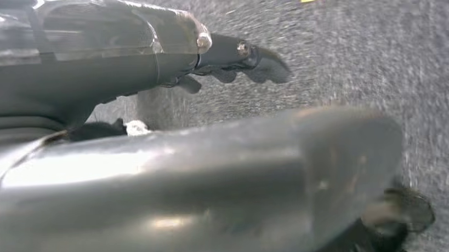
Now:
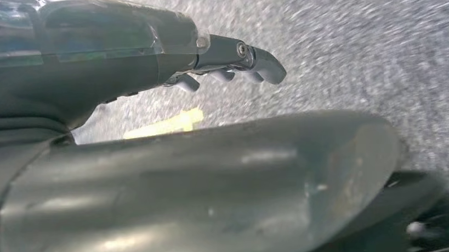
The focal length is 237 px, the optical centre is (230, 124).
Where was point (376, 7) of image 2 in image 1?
out of view
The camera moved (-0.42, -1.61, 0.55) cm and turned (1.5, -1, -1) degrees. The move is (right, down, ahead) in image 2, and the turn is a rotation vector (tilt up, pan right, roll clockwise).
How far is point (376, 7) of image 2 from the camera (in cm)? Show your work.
Same point in image 1: out of view, so can't triangulate
Depth by eye ≈ 46.0 cm
